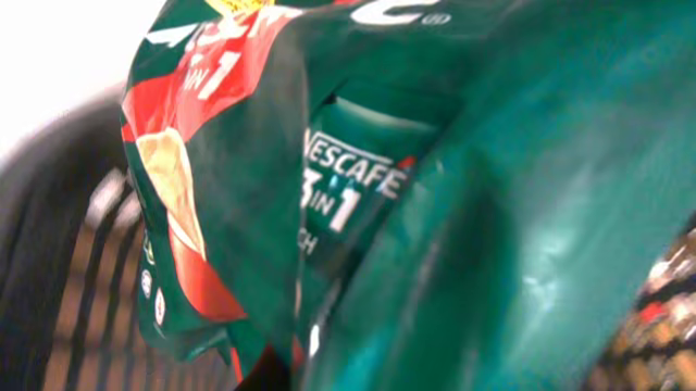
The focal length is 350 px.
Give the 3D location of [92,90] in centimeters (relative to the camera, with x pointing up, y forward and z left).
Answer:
(9.7, 32.0, 23.5)

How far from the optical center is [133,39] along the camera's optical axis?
29.2 cm

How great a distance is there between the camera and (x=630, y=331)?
0.923 ft

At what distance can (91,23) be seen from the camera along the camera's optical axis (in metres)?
0.277

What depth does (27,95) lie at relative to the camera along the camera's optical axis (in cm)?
31.2

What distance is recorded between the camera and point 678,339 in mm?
259

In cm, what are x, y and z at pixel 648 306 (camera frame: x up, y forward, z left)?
(-8.5, 26.9, -23.1)

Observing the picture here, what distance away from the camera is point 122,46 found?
0.966 ft

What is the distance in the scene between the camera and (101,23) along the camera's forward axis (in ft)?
0.915

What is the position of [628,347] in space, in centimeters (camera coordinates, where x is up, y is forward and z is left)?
(-12.3, 28.4, -22.7)

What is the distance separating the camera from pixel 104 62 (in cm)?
30.2

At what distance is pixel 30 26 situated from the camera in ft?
0.880
